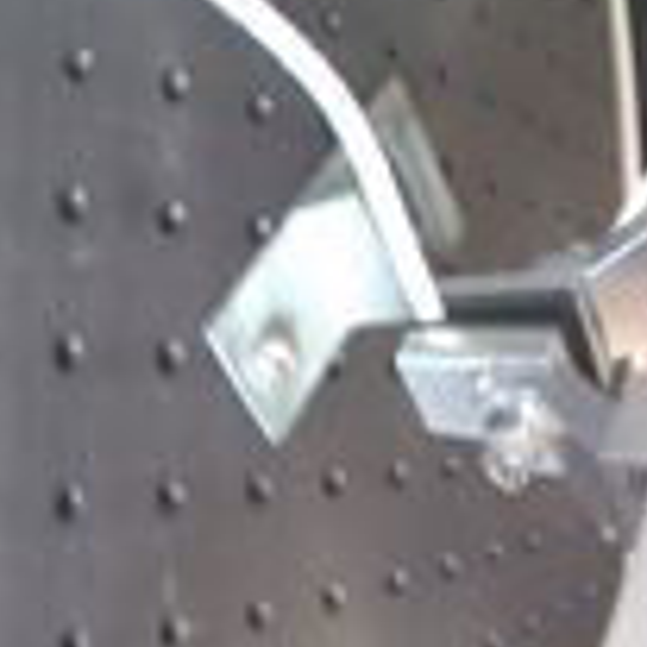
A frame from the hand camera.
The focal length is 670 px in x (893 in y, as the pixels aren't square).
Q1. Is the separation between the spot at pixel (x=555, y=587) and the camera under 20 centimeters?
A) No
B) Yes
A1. A

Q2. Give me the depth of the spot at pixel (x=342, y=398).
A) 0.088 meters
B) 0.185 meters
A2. B

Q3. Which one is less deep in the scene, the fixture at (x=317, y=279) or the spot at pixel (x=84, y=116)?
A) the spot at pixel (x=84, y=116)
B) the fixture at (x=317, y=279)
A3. A

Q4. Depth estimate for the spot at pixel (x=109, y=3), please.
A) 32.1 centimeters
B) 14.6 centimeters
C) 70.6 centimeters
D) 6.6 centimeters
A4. B

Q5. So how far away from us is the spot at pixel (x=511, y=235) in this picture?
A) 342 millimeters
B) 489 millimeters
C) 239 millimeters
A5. C

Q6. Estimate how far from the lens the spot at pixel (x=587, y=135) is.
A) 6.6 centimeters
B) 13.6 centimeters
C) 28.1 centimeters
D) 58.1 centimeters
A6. C

